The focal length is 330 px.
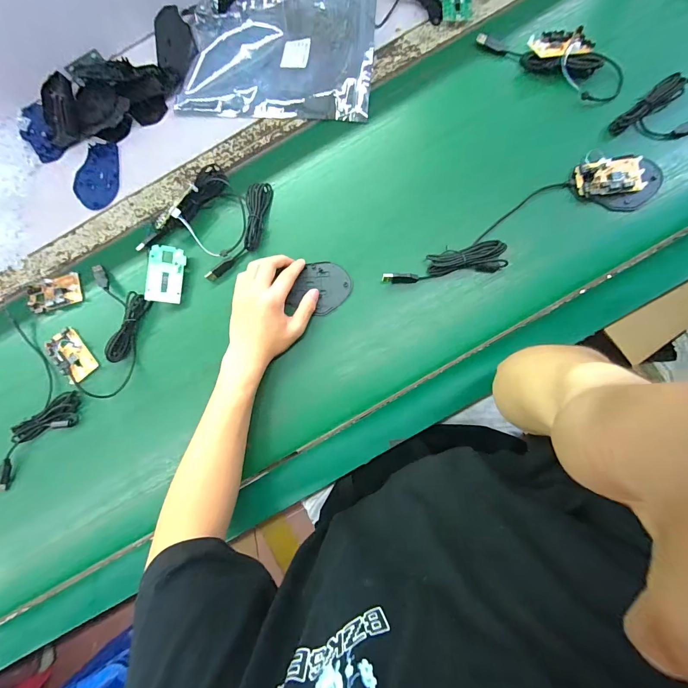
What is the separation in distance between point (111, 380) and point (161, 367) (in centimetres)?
7.3

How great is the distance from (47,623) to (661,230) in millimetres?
998

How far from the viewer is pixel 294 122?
50.7cm

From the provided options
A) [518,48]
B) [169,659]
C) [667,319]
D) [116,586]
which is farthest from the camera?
[667,319]

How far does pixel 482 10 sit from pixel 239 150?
16.81 inches

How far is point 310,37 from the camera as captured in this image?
20.46 inches

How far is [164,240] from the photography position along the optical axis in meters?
0.496

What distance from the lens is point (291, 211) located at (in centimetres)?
49.4

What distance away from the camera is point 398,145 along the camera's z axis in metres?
0.489

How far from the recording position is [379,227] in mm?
478

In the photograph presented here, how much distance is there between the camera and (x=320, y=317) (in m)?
0.461

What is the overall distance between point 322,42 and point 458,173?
298 millimetres

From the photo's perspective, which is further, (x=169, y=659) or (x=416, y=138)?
(x=416, y=138)

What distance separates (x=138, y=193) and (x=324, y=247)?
1.010 ft

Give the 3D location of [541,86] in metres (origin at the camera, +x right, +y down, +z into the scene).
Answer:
(0.282, -0.370, 0.476)

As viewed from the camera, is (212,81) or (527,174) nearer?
(527,174)

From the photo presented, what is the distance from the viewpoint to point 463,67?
19.65 inches

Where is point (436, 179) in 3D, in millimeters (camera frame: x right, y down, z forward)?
(134, -239, 482)

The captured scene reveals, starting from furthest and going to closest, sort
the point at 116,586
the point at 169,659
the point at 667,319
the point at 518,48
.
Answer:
the point at 667,319 → the point at 518,48 → the point at 116,586 → the point at 169,659

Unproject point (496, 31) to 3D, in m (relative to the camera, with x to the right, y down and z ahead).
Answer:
(0.230, -0.472, 0.501)

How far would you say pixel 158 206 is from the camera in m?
0.512

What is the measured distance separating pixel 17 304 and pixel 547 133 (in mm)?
821
